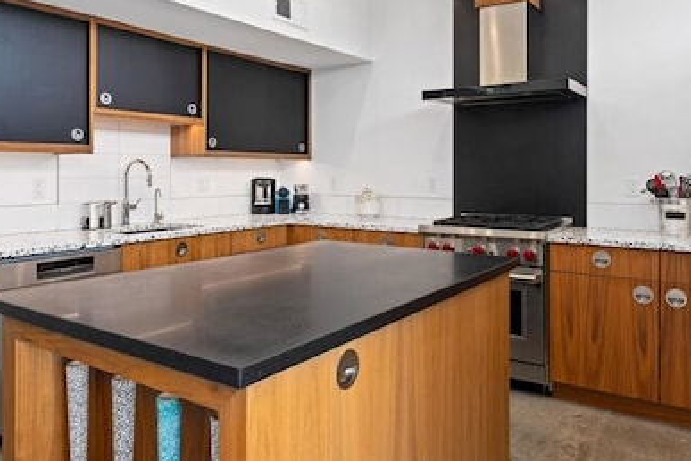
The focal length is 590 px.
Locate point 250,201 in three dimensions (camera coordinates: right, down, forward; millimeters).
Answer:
(-755, -243, 4674)

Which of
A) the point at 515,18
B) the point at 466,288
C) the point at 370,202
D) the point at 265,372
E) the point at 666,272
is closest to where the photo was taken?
the point at 265,372

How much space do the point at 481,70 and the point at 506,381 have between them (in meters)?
2.25

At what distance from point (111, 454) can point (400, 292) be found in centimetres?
86

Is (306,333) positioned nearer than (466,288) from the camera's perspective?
Yes

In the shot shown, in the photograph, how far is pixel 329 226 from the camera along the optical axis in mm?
3983

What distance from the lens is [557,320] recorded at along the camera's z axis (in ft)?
10.4

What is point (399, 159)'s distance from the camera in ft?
14.5

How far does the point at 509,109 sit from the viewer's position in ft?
12.6

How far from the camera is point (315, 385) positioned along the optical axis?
1.25 metres

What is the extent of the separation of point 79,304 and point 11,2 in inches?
82.4

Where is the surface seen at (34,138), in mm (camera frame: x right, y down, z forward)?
(-1587, -474, 2966)

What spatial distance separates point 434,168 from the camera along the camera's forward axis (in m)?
4.21

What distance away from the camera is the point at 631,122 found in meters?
3.43

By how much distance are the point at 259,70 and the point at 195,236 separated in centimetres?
151

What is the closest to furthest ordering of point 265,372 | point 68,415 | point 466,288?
point 265,372 → point 68,415 → point 466,288

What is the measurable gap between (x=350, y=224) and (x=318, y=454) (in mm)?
2718

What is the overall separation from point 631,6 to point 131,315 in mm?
3349

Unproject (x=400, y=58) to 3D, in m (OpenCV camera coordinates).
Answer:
(0.42, -1.30, 4.30)

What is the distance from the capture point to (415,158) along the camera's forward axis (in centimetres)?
432

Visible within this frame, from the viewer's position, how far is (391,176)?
14.6 feet

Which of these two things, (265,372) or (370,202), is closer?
(265,372)

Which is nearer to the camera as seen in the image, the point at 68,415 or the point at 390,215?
the point at 68,415
